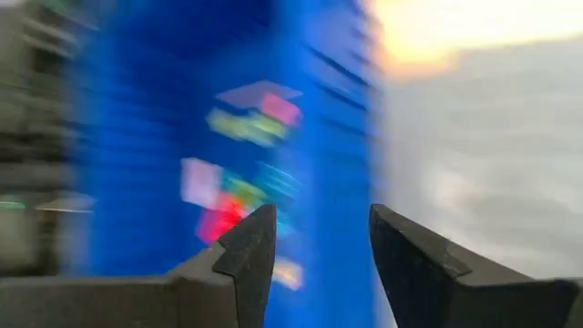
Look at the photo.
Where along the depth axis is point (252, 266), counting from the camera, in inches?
Looks like 2.8 in.
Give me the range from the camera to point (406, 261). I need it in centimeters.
The camera is 7.6 cm from point (406, 261).
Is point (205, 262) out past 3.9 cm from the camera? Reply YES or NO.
YES
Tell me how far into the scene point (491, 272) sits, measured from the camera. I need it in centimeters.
About 5.9 cm.
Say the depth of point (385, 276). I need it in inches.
Close to 3.5 in.
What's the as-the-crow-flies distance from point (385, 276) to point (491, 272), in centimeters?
Roughly 3.5 cm.
